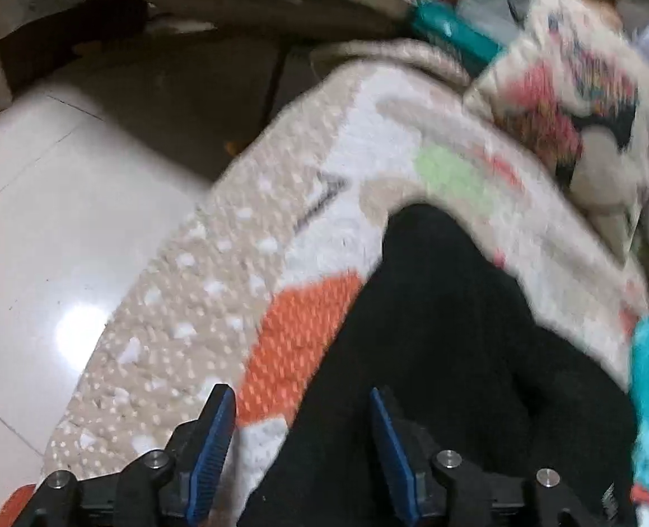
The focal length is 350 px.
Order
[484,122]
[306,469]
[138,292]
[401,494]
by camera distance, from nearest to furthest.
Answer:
[401,494] → [306,469] → [138,292] → [484,122]

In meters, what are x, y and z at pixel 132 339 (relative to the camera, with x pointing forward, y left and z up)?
(0.163, 0.104, -0.040)

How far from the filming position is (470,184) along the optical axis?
313 mm

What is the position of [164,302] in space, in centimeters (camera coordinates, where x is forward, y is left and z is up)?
(17.9, 9.0, -2.1)

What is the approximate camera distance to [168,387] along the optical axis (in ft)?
0.467

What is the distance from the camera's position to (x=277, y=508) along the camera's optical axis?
0.099 meters

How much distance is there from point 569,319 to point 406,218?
254 millimetres

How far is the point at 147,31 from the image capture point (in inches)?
36.47

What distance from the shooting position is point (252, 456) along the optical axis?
0.416 ft

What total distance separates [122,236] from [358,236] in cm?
47.8

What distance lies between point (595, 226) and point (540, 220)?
0.203 metres

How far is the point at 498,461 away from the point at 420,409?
0.048 metres

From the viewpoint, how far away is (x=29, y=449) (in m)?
0.287

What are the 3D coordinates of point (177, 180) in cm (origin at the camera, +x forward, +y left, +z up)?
(62.7, 28.7, 17.0)

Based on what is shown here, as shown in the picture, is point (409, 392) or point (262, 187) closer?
point (409, 392)

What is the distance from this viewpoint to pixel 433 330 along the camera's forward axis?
144 millimetres

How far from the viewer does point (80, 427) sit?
0.130m

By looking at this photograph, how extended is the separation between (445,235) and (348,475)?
4.69 inches

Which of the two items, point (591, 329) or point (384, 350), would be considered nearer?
point (384, 350)

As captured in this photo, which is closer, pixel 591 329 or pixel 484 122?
pixel 591 329

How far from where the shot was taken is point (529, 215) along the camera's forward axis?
0.339m

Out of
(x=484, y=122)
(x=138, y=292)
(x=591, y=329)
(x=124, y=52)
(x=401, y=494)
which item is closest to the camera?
(x=401, y=494)

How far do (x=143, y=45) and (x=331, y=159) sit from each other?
1.075 meters
